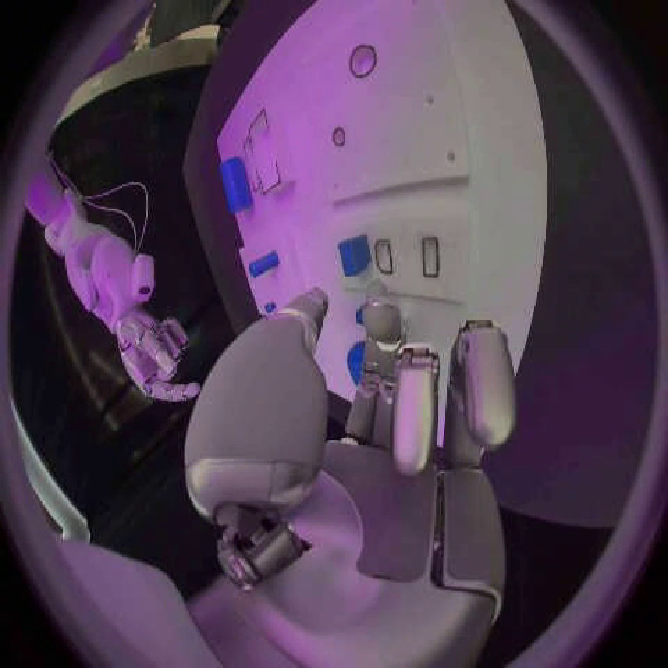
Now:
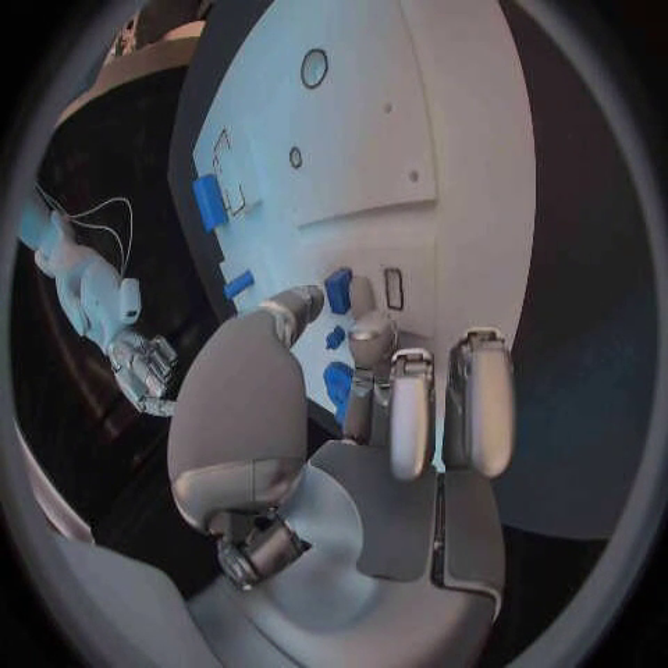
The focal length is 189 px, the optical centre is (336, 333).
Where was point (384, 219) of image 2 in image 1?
[422, 194]
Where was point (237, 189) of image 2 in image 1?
[272, 167]
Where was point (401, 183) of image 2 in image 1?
[440, 162]
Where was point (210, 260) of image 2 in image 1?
[229, 246]
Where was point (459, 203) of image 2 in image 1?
[488, 182]
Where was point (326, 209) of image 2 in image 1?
[367, 184]
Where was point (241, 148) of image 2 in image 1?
[279, 127]
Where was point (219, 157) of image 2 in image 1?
[252, 138]
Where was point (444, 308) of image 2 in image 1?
[475, 276]
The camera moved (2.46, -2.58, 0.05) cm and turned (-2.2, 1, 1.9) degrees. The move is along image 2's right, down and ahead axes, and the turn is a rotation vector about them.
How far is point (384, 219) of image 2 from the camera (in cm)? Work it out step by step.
Same point in image 1: (422, 194)
Lens distortion: too large to triangulate
Depth by eye ≈ 10.5 cm
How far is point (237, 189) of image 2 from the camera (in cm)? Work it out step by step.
Same point in image 1: (272, 167)
Lens distortion: too large to triangulate
Depth by eye ≈ 14.7 cm
